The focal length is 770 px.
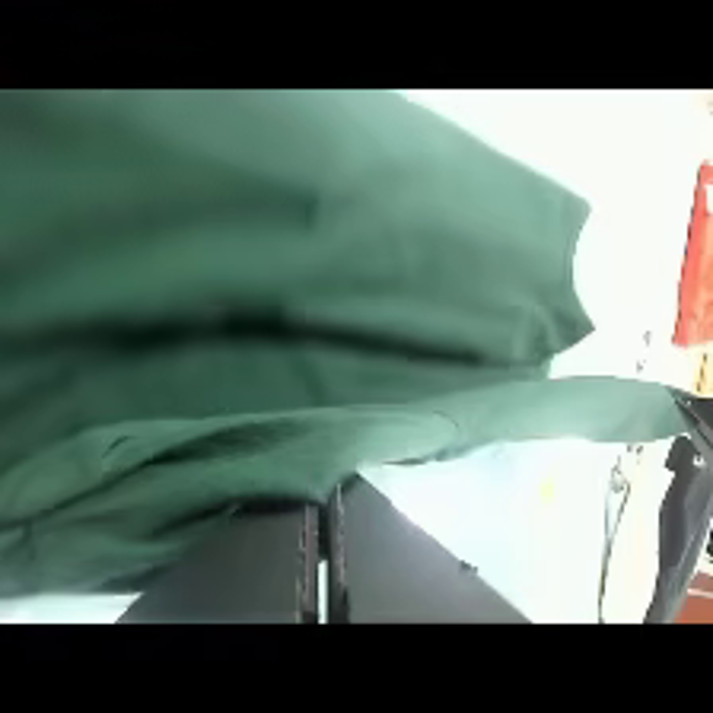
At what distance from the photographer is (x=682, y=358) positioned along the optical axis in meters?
1.21

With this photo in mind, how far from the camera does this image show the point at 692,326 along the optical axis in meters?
1.19

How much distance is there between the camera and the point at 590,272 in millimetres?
751
